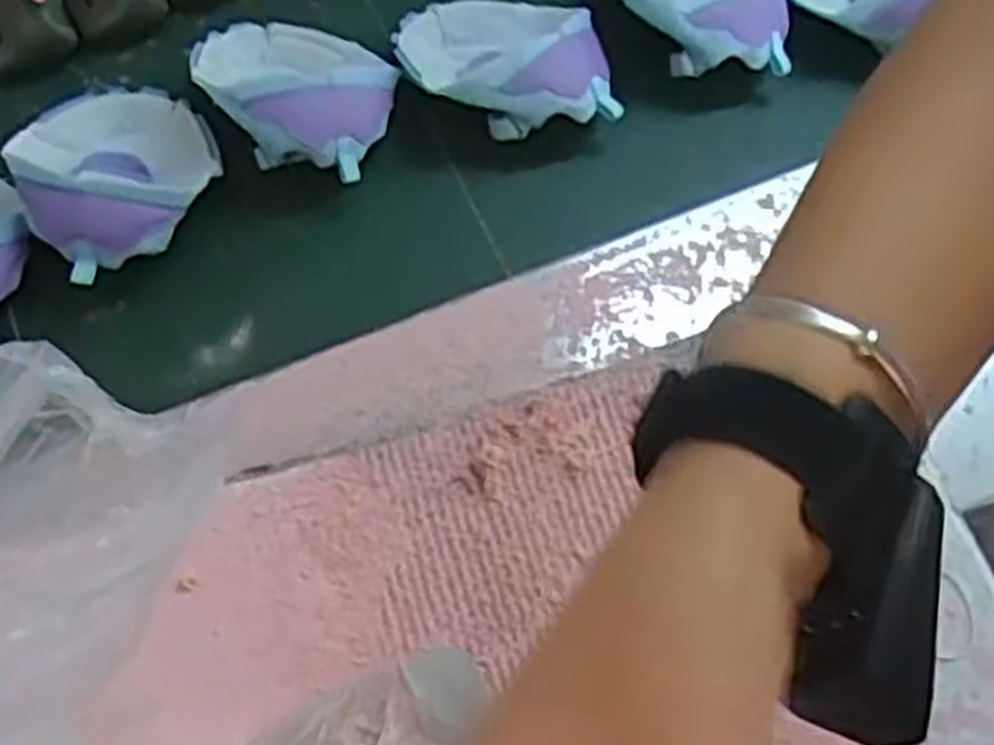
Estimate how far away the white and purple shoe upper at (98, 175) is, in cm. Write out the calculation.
Opposite edges: (25, 221), (214, 137)
Physical size ≈ 13.2 cm
Size in pixels = √((214 − 25)² + (221 − 137)²) = 207 px
Focal length ≈ 1040 px
Distance from the camera = focal length × physical size / size in pixels = 1040 × 13.2 / 207 = 66.3 cm
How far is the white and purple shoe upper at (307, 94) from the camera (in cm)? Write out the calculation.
Opposite edges: (190, 75), (400, 75)
Physical size ≈ 13.8 cm
Size in pixels = 400 − 190 = 210 px
Distance from the camera = focal length × physical size / size in pixels = 1040 × 13.8 / 210 = 68.3 cm
